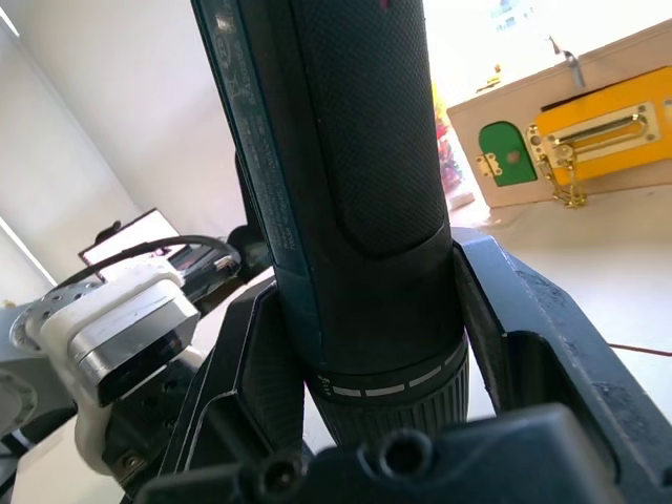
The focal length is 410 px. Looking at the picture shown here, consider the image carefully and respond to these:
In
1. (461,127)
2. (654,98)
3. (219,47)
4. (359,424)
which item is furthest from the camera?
(461,127)

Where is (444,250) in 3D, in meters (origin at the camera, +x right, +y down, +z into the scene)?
(0.020, 0.000, 0.075)

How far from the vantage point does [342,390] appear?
80 mm

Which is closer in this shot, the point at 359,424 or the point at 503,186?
the point at 359,424

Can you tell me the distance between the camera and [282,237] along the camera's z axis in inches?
2.77

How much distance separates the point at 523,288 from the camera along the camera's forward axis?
0.06 meters

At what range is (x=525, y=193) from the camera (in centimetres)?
44.6

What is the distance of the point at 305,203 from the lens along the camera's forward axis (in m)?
0.07

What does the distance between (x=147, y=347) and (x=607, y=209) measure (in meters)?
0.39

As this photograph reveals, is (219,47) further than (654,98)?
No

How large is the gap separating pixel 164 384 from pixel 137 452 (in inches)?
1.18

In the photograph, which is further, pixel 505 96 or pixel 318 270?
pixel 505 96

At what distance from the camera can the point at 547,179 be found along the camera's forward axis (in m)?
0.41

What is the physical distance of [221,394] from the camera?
0.06 m

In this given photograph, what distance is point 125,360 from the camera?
14.8 cm

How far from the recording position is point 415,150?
0.07m

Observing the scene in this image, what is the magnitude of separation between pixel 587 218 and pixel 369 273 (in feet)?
1.23

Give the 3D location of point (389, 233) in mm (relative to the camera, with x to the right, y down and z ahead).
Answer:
(9, -2, 67)

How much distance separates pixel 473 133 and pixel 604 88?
128 millimetres

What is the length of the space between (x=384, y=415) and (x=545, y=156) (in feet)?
1.29

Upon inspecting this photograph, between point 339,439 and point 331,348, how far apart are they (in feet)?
0.09

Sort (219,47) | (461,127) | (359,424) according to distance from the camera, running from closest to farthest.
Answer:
(219,47) → (359,424) → (461,127)

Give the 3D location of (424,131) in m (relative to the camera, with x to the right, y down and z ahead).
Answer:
(0.014, -0.019, 0.066)
